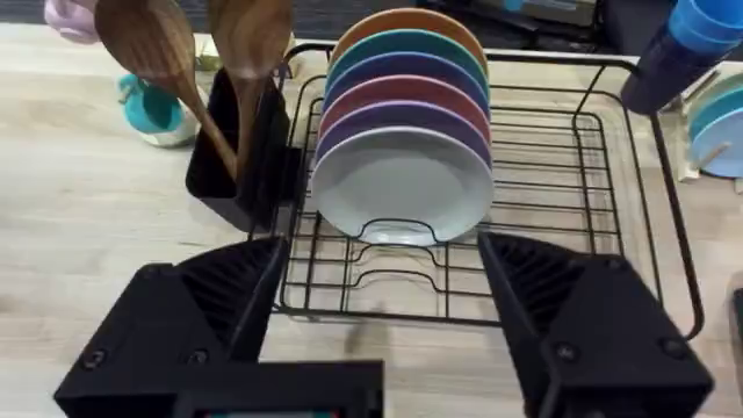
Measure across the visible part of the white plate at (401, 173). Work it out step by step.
Actual size ~ 17.3 cm
Opposite edges: (311, 181), (492, 190)
Size in the image = sqrt((492 - 311)**2 + (190 - 181)**2) = 181 px
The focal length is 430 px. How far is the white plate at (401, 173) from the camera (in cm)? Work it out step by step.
Depth = focal length * actual size / size in the image = 430 * 17.3 / 181 = 41.1 cm
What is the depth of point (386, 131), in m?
0.350
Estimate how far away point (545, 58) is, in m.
0.489
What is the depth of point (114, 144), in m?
0.540
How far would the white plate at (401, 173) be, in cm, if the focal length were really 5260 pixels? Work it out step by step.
Depth = focal length * actual size / size in the image = 5260 * 17.3 / 181 = 502.8 cm
